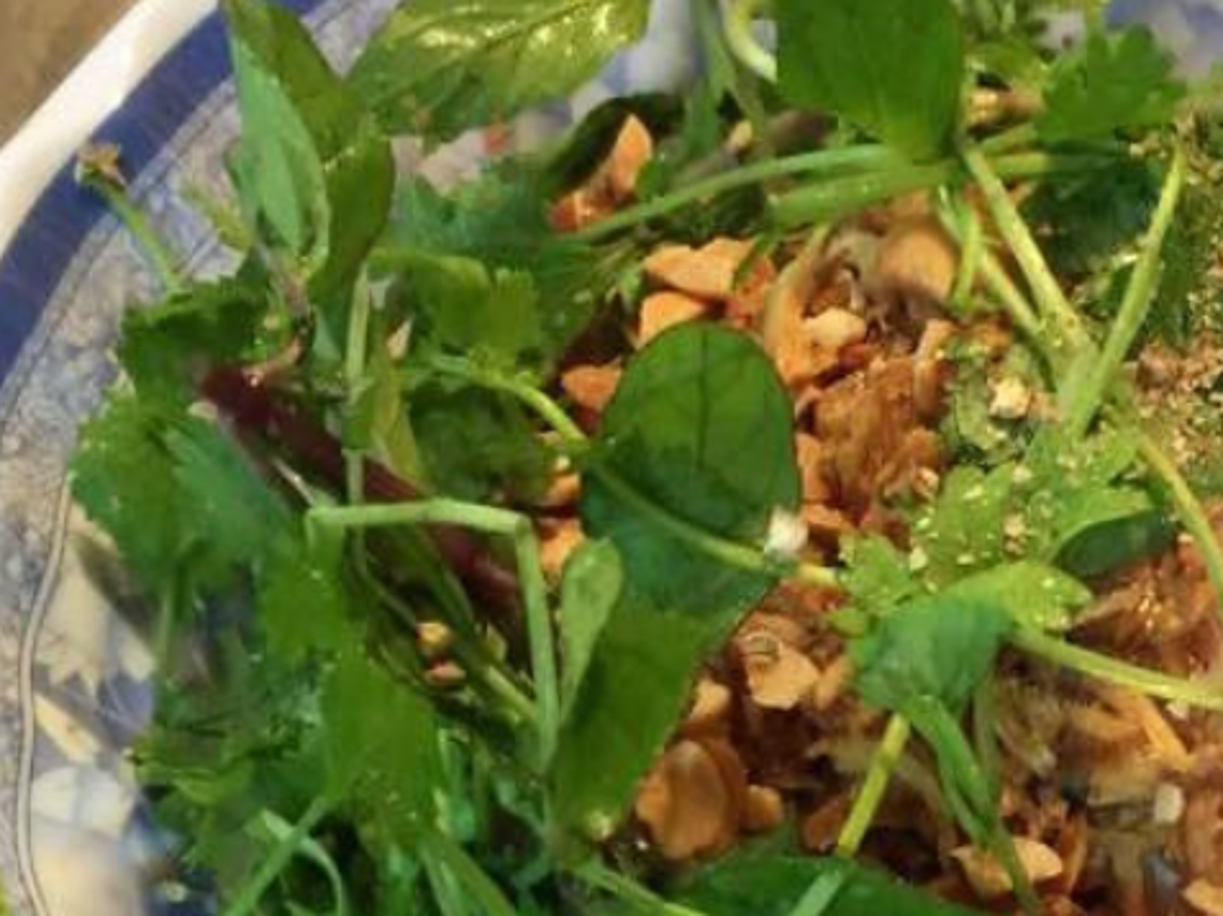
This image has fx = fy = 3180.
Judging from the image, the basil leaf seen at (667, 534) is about 0.04 m long.
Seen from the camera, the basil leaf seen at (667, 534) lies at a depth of 0.24 m.
